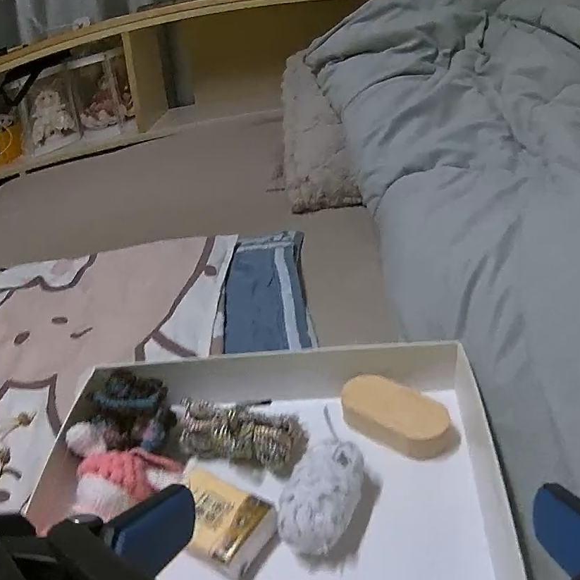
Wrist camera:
[request] Where, left or right, would the oval wooden block at pixel (386, 411) be in a top-bottom flipped copy of the picture? Answer in JSON.
[reply] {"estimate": "right"}
[request] If the oval wooden block at pixel (386, 411) slid sideways at a constant speed, which way, right or left, would get it out of the photo later? Answer in JSON.
[reply] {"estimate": "left"}
